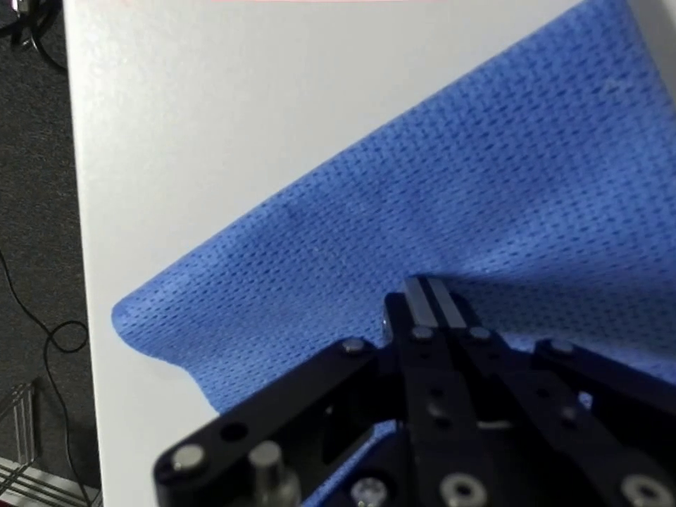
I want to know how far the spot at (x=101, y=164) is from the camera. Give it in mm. roughly 183 mm
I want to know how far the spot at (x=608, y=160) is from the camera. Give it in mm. roughly 146 mm
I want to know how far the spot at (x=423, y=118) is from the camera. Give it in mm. roughly 147 mm
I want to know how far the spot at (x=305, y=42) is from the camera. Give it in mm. roughly 153 mm
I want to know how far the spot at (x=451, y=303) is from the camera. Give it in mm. roughly 151 mm
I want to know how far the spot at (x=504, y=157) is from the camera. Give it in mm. roughly 149 mm
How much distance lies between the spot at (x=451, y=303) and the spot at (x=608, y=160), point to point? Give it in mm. roughly 60 mm
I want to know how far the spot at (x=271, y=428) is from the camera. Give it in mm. roughly 91 mm
